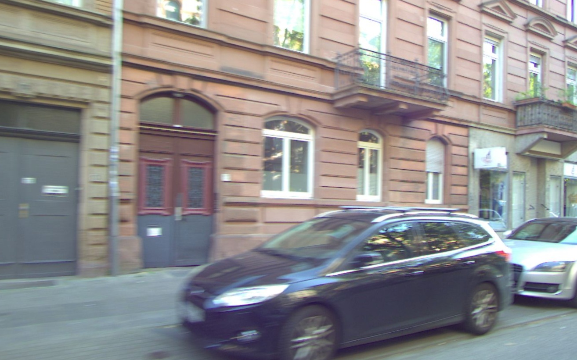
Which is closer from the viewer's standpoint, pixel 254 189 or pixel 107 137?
pixel 107 137

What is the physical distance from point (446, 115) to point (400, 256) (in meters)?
10.1

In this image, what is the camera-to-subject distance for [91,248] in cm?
785

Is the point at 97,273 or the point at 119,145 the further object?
the point at 119,145

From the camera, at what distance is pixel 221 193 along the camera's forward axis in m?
9.47

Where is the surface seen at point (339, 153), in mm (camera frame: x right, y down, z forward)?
(1319, -658, 11417)

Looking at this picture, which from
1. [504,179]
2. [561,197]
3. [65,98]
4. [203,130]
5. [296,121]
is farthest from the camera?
[561,197]

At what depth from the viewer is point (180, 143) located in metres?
9.34

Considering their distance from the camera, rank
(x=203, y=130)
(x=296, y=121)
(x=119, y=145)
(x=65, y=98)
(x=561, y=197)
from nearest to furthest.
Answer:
1. (x=65, y=98)
2. (x=119, y=145)
3. (x=203, y=130)
4. (x=296, y=121)
5. (x=561, y=197)

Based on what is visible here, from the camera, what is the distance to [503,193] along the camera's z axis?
50.9 feet

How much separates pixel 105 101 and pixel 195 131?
6.44ft

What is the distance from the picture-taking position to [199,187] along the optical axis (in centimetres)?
953

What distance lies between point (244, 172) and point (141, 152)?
2295mm

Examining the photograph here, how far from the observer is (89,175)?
7834mm

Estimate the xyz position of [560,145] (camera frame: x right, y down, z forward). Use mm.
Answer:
(10281, -1234, 16935)

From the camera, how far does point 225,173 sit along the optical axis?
9.57 metres

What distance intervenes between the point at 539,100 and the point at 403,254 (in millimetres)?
13072

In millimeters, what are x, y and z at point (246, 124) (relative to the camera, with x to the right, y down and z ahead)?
(-981, -1222, 9912)

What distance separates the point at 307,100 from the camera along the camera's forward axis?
10.9 m

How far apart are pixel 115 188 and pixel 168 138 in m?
1.58

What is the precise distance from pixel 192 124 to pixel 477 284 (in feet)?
25.2

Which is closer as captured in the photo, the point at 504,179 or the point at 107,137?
the point at 107,137

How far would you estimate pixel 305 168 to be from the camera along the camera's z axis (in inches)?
438
